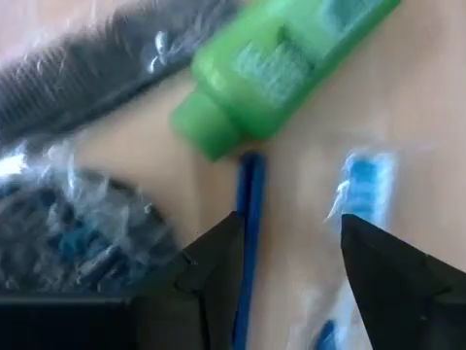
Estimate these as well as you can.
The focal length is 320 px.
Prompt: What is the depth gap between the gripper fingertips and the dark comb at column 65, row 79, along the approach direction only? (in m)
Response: 0.023

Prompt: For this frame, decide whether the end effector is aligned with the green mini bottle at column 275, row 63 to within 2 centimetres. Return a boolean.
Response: False

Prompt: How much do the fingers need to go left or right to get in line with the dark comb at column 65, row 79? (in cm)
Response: 8.2 left

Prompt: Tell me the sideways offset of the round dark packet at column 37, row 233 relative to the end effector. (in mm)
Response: 88 left

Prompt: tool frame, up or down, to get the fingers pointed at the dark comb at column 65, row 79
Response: up

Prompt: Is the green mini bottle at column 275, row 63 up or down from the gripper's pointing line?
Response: up

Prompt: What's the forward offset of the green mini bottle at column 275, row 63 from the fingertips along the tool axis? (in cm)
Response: 1.5

